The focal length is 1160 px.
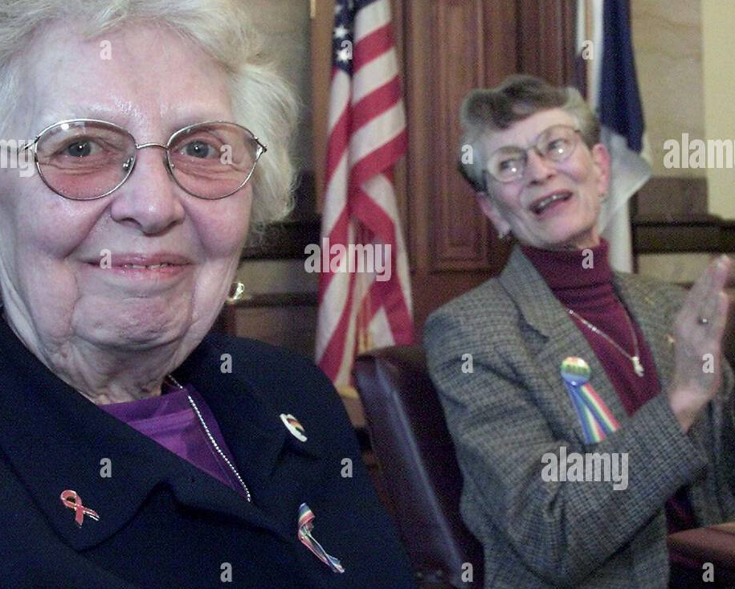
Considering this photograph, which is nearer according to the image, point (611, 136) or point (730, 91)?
point (611, 136)

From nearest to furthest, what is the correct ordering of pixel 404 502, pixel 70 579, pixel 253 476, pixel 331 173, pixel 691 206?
pixel 70 579 < pixel 253 476 < pixel 404 502 < pixel 331 173 < pixel 691 206

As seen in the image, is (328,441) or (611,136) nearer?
(328,441)

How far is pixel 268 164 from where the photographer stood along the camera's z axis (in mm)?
1441

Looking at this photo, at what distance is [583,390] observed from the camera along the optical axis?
86.2 inches

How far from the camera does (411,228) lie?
502 cm

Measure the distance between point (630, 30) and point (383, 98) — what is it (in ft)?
3.94

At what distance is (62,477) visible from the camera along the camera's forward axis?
1.15m

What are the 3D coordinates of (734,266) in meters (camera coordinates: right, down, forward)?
(1.75, -0.13, 5.57)

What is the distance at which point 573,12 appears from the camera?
516 centimetres

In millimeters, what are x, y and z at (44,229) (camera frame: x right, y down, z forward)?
(-334, -67, 1197)

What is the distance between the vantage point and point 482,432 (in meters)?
2.07

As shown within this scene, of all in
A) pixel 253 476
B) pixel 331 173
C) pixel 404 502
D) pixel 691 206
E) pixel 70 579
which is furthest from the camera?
pixel 691 206

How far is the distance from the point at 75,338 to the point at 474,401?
3.27 feet

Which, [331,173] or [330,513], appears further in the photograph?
[331,173]

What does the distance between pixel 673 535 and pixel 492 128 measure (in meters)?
1.08

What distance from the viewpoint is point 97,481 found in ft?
3.83

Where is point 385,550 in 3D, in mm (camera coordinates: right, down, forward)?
(22, 313, 1418)

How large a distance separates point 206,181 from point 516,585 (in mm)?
1102

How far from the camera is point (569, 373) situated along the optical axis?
2.19 metres

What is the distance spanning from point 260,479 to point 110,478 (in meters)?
0.22

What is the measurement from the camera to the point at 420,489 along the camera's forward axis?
2.14 meters

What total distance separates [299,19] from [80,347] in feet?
10.9
